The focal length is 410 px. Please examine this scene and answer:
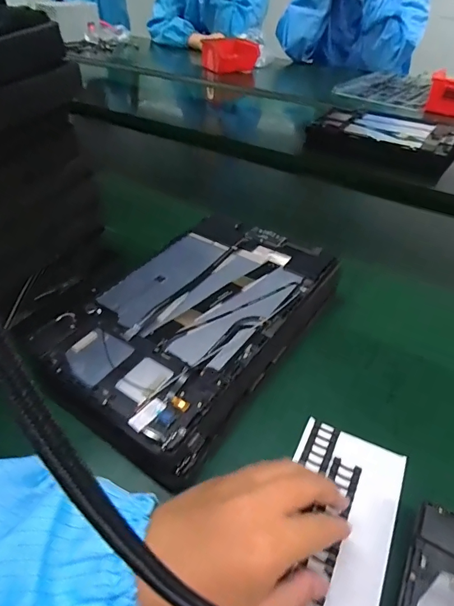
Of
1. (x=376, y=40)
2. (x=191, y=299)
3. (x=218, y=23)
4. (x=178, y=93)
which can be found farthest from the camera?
(x=178, y=93)

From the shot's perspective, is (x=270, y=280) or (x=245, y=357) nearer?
(x=245, y=357)

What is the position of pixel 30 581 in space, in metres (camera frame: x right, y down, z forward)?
(-0.080, 0.114, 0.167)

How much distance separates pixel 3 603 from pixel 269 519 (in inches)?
4.57

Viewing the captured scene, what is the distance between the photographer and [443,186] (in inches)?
46.37

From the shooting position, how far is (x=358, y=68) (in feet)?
3.860

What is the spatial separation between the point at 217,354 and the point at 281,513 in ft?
0.404

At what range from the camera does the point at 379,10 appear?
1.036 m

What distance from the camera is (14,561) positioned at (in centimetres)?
17.1

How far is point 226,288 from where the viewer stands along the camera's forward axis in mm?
358

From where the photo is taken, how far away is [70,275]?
1.281ft

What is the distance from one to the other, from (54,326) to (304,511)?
22.8 cm

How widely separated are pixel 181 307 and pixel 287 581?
203mm

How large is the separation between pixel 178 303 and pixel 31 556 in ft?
0.673

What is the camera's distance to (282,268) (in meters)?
0.381

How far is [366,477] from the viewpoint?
0.906 ft

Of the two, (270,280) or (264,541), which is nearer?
(264,541)

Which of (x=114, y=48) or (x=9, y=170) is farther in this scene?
(x=114, y=48)

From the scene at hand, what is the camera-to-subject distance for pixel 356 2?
117.0 cm

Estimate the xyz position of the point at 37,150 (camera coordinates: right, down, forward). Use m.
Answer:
(-0.151, -0.122, 0.327)

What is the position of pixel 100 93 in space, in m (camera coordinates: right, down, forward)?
(-0.563, -0.926, 1.816)

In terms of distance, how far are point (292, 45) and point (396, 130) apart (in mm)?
640

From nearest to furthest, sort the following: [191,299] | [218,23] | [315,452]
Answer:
1. [315,452]
2. [191,299]
3. [218,23]
